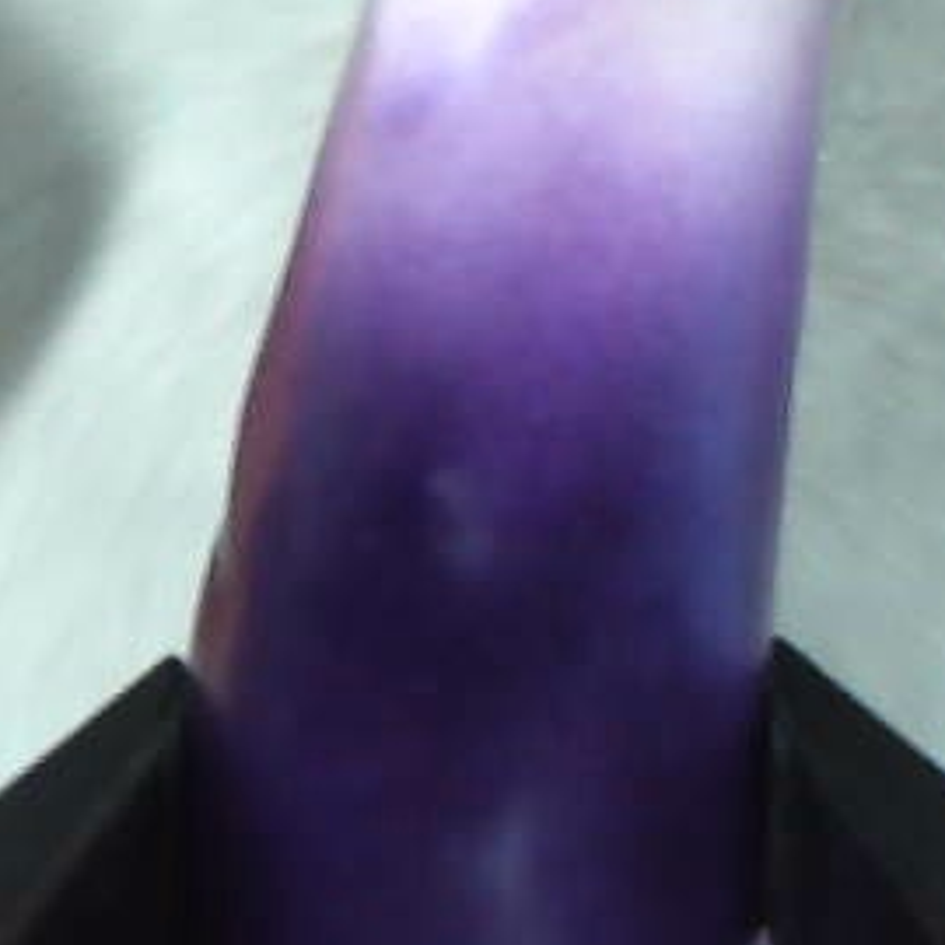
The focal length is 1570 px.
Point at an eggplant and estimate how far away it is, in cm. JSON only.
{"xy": [526, 544], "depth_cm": 9.5}
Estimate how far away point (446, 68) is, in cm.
10.0
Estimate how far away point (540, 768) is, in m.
0.10
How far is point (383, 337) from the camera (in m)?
0.10
